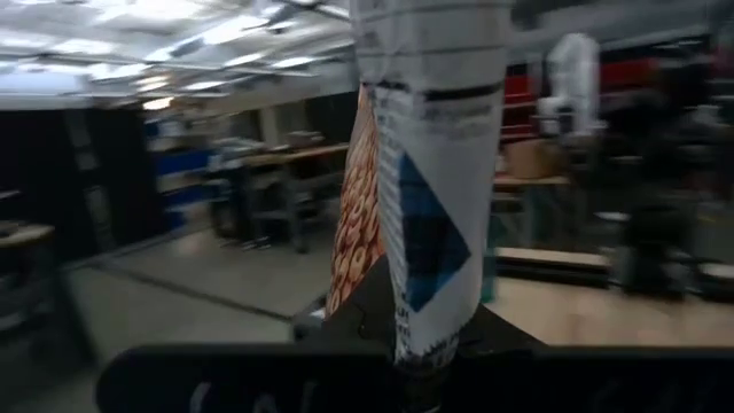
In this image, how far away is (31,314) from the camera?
2096 mm

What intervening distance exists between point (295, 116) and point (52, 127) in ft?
8.595

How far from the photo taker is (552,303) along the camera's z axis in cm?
66.5

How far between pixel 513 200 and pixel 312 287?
2.028 meters

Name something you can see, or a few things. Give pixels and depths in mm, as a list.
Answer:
- box (430, 172): 57 mm

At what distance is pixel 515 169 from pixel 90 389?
291.0 cm

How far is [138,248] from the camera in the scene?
14.385 ft

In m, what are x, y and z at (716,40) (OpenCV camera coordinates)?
(3.405, -1.662, 3.621)

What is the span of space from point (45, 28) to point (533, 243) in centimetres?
563.1

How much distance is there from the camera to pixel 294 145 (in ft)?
13.992

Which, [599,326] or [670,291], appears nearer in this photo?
[599,326]

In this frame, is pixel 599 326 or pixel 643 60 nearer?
pixel 599 326

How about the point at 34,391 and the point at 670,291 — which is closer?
the point at 670,291

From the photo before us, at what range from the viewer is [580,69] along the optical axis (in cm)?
228.4

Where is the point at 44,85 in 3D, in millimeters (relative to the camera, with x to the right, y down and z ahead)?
(-3728, -1429, 4215)

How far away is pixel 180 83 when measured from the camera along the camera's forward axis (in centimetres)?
499.4

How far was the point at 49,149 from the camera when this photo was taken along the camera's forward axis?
11.762 ft

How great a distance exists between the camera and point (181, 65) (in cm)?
503.1
